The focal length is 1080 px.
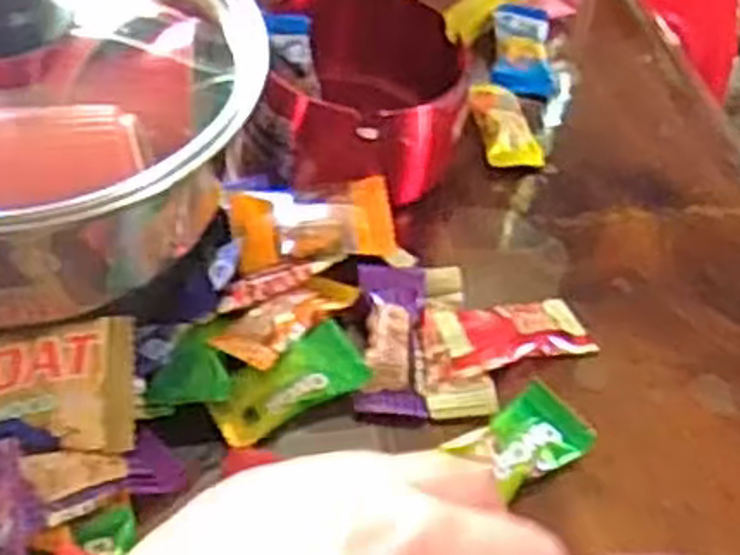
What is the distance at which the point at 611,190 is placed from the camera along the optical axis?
0.447 meters

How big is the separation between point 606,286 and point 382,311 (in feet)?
0.309

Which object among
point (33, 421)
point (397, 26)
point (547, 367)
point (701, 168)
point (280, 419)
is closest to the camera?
point (33, 421)

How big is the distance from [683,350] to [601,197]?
7.5 cm

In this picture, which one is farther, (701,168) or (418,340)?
(701,168)

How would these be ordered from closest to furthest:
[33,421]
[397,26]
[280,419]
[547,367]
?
1. [33,421]
2. [280,419]
3. [547,367]
4. [397,26]

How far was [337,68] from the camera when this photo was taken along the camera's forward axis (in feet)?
1.415

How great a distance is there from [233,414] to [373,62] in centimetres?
16.2

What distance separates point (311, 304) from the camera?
1.217 ft

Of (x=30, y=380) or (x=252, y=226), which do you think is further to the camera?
(x=252, y=226)

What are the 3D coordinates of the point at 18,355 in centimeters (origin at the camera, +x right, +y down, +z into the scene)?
(-10.5, 2.3, 32.0)

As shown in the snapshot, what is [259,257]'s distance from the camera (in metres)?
0.382

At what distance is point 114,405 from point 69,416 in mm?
14

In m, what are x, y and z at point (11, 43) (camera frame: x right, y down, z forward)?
(-0.108, -0.070, 0.318)

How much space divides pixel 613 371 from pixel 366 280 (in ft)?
0.302

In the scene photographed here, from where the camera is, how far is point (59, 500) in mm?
303

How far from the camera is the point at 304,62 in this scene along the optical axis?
0.425 meters

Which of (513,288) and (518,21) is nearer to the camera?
(513,288)

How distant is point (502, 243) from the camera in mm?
424

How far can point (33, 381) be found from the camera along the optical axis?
1.040 feet

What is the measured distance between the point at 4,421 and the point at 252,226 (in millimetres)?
115

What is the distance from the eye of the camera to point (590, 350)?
387 millimetres

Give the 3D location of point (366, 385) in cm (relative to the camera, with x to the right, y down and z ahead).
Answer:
(-0.1, 3.5, 36.1)
